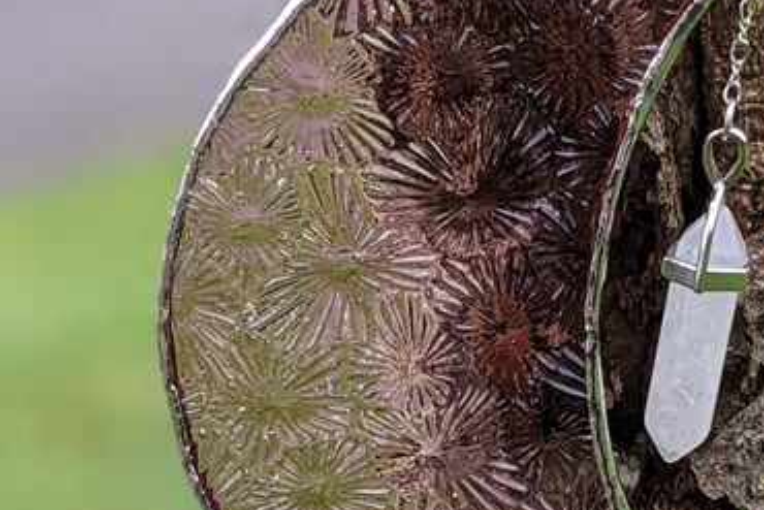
What is the length of the quartz crystal pendant at its widest or tallest, whichever is longer? A rough figure will do.

3 cm

What distance separates the quartz crystal pendant from the camera? A rough figure will do.

33 cm

What's the straight distance from the purple stained glass at <486, 279> over to the quartz crystal pendant at <694, 331>? A rough figure will do.

3 cm

